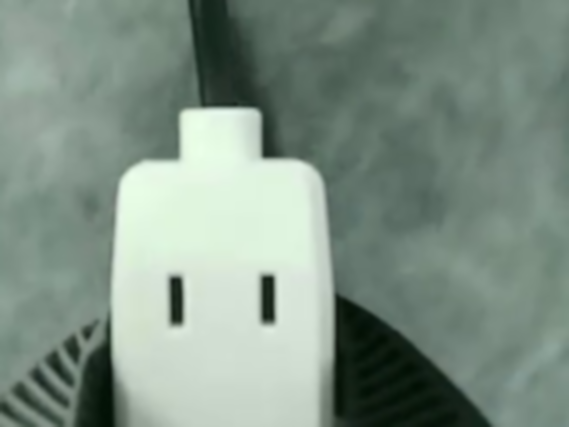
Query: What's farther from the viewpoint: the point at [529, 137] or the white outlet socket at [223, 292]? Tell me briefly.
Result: The point at [529, 137] is deeper.
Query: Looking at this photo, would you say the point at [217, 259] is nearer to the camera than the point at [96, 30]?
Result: yes
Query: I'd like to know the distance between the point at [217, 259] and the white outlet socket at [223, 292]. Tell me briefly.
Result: About 0.4 centimeters.
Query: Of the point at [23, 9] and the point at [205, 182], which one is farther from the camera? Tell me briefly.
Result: The farther one is the point at [23, 9].
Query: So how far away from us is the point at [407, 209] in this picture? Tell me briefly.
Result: 13.1 centimeters.
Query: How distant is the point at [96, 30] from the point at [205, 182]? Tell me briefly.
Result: They're about 3.9 centimeters apart.
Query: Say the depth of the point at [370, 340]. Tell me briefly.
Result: Around 10.8 centimeters.
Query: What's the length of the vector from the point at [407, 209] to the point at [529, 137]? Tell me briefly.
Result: Roughly 2.2 centimeters in a straight line.
